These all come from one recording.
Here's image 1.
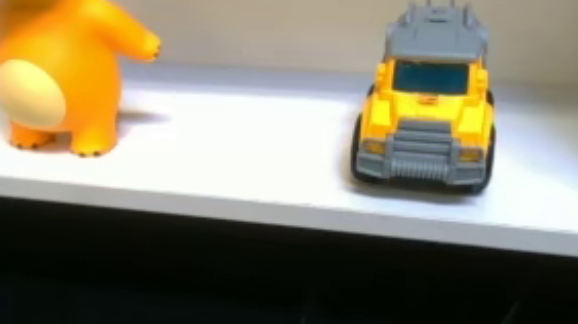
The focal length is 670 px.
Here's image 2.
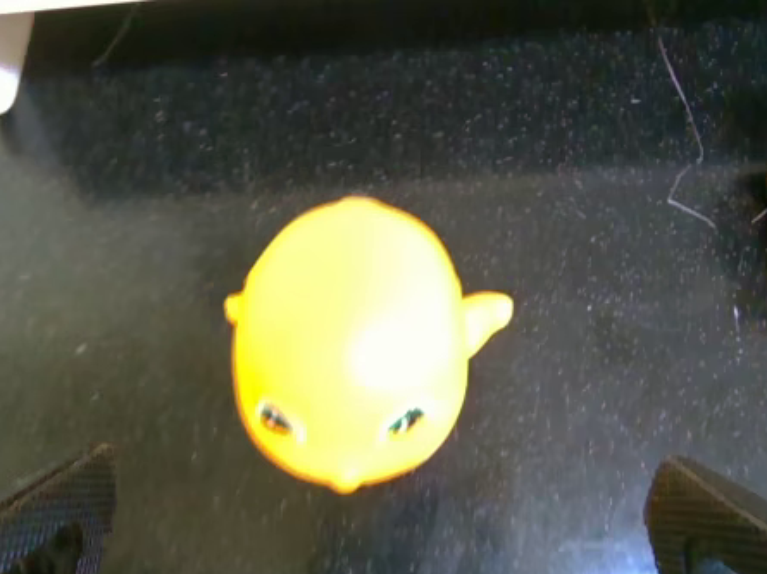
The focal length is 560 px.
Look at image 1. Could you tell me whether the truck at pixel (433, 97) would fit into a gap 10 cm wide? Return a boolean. True
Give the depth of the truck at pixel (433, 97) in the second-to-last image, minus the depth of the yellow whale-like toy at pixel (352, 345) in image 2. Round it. 17 cm.
